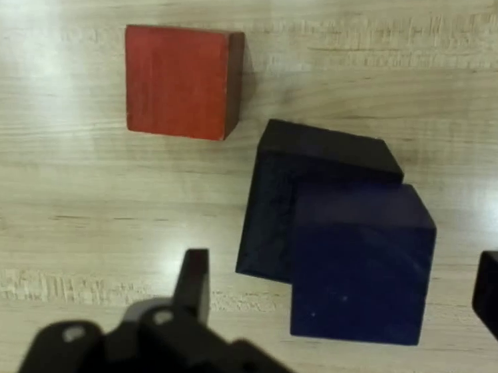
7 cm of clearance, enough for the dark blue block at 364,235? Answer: yes
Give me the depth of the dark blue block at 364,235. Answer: 6.8 in or so.
